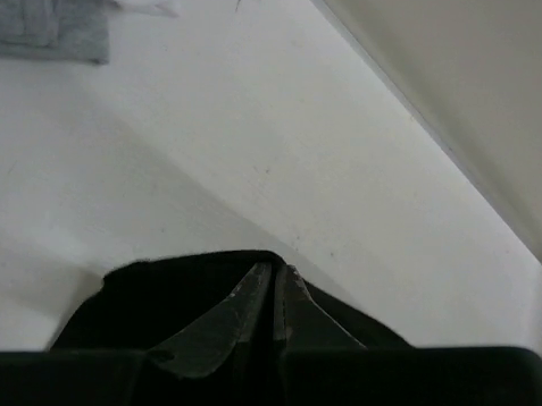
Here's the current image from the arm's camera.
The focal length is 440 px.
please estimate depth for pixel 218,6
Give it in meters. 0.338 meters
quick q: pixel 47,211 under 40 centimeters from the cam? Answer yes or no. yes
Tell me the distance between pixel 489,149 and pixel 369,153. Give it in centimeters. 18.1 centimeters
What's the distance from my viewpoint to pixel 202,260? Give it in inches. 11.2 inches
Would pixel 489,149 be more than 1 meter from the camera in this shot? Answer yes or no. no
